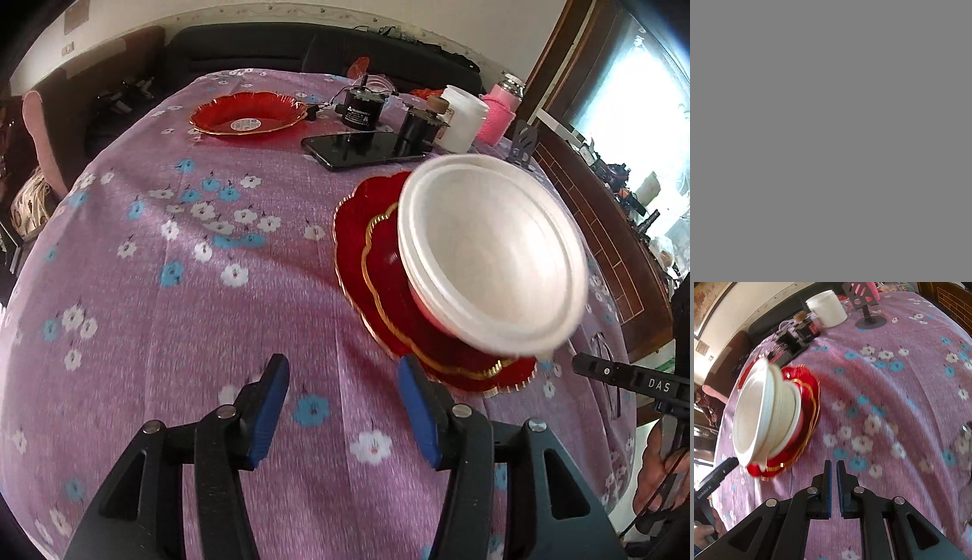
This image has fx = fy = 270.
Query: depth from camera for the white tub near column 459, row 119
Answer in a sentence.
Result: I'd say 326 millimeters.
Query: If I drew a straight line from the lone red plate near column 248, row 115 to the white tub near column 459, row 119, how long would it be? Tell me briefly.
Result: About 326 millimeters apart.
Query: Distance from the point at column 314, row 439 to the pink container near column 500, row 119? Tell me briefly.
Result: Looks like 633 millimeters.
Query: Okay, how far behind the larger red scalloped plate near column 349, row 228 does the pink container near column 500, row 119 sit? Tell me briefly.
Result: Around 223 millimeters deeper.
